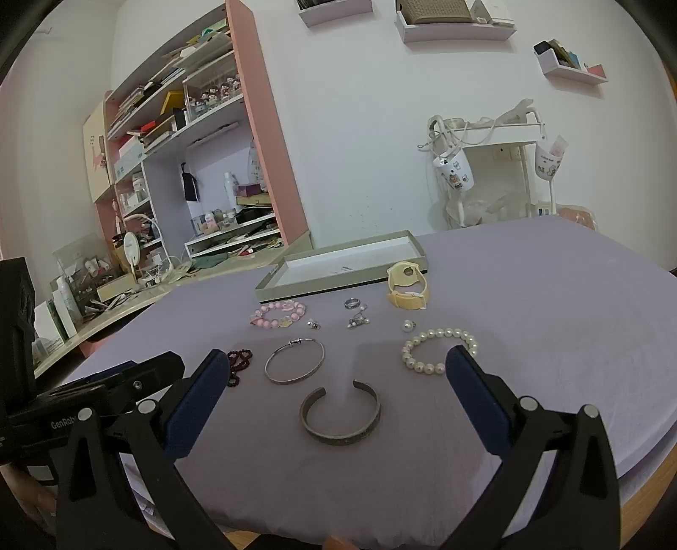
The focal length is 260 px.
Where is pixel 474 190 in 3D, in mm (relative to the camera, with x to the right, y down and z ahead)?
(402, -250, 664)

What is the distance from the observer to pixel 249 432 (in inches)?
7.42

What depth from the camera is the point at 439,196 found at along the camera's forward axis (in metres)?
0.962

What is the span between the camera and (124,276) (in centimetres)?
97.2

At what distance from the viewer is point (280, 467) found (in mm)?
151

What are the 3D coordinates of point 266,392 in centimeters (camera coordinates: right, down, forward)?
(-7.2, 11.8, 23.7)

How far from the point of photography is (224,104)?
0.720 meters

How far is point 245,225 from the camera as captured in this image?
933 millimetres

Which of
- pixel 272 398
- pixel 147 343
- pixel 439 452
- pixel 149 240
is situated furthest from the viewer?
pixel 149 240

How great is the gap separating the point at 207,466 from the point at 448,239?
21.93 inches

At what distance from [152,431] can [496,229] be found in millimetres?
639

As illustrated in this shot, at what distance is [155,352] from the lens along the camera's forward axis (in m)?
0.360

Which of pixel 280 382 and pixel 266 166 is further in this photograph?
pixel 266 166

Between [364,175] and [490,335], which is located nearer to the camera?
[490,335]

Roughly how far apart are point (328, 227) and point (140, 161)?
37.56 inches

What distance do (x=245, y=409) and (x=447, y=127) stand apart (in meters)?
0.808

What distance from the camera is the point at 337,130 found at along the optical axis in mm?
933
